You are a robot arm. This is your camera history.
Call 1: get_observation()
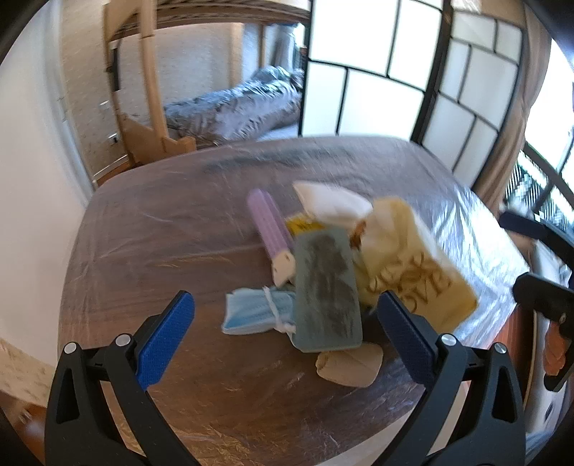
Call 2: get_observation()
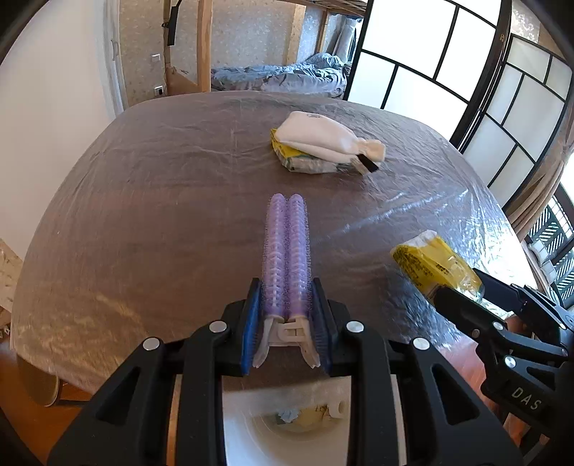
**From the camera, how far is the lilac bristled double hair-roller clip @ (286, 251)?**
4.7 in

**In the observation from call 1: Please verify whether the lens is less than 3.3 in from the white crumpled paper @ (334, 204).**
no

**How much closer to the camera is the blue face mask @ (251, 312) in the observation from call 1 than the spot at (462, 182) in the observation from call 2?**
4.7 in

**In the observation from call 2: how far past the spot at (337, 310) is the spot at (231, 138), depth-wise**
5.7 in

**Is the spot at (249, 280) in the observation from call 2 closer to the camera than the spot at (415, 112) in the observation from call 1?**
yes

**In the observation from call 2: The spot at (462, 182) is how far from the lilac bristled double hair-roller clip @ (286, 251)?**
13.2 in

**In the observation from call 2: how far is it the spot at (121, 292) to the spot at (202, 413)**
4.7 in

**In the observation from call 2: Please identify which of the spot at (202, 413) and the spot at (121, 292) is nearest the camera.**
the spot at (202, 413)

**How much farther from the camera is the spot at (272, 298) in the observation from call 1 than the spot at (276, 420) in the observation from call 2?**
2.4 in

